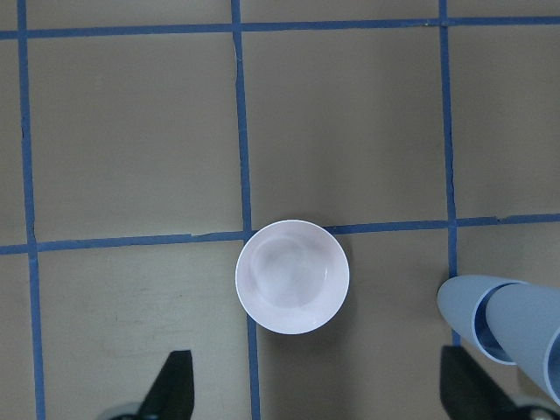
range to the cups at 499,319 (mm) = 358
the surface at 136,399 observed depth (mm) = 460
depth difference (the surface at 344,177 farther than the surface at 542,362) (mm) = 178
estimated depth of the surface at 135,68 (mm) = 463
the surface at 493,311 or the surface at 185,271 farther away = surface at 185,271
